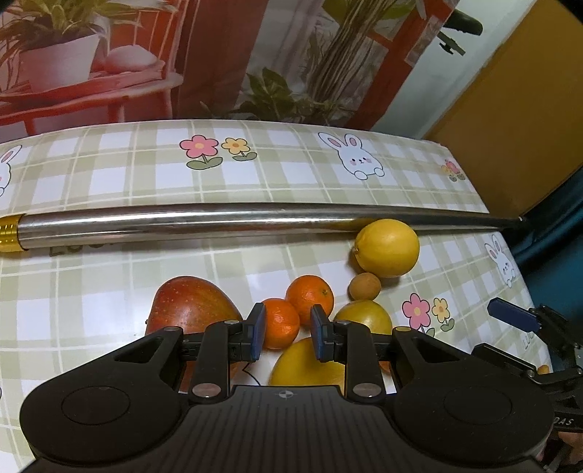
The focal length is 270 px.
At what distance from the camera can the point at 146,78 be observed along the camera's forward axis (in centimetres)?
34.1

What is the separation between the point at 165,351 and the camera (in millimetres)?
76

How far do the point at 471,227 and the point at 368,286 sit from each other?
257mm

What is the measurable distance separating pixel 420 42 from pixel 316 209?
1.747ft

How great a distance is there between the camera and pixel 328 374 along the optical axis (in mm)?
144

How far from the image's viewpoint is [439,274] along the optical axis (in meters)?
0.288

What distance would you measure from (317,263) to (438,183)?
0.300 meters

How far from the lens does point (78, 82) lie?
276 mm

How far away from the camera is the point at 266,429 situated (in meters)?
0.049

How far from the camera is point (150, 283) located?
180 millimetres

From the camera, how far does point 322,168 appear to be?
304 mm

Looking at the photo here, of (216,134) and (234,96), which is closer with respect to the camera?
(216,134)

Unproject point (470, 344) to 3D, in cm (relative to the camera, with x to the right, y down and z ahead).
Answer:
(21.9, 11.7, 25.5)

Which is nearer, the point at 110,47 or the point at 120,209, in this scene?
the point at 120,209

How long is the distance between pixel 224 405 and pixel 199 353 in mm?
25

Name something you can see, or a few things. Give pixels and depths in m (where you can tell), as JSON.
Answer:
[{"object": "little brown fruit", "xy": [365, 286], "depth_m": 0.218}, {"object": "big yellow fruit", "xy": [310, 364]}, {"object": "lemon", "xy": [387, 247], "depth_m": 0.214}, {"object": "plaid tablecloth", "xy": [109, 291], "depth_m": 0.165}, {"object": "yellow-green fruit", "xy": [364, 317]}, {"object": "small mandarin", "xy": [281, 324], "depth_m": 0.169}]

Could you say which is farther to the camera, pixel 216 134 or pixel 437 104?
pixel 437 104

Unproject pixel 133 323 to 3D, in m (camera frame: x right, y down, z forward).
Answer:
(-0.106, 0.054, 0.162)
